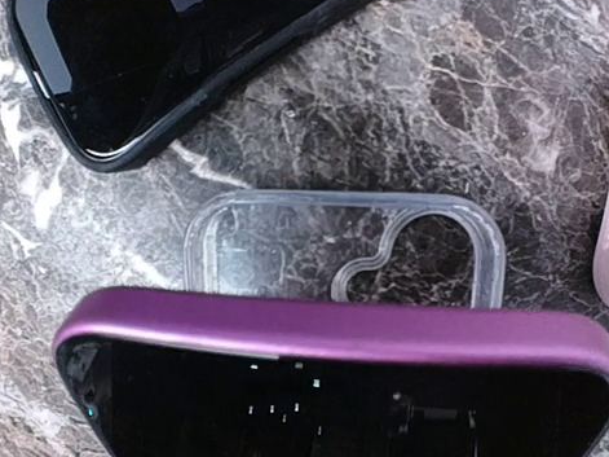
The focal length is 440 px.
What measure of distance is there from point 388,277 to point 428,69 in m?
0.054

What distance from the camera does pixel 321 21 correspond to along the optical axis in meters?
0.094

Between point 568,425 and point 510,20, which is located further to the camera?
point 510,20

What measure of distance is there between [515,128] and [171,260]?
0.097m

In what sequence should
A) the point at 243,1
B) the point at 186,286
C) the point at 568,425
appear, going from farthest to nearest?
the point at 186,286, the point at 243,1, the point at 568,425

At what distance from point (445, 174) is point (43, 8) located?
0.120 metres

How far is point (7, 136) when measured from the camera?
11.7 cm

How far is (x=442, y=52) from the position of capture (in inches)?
4.05

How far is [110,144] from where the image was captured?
0.102 metres

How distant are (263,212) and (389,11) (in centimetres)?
6.1

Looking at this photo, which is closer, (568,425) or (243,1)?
(568,425)

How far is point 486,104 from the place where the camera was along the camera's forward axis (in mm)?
103

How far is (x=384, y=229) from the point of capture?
0.109 m

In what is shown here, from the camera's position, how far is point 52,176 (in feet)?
0.384

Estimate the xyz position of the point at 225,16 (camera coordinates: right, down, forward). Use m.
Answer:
(-0.019, -0.050, 0.096)

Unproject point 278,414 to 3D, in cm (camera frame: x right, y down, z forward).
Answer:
(-0.3, 2.3, 5.1)

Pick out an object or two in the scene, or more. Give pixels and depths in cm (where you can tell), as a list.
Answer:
- purple-edged phone (339, 332): 4.4 cm
- clear phone case (344, 241)

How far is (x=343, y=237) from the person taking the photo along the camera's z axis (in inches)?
4.35
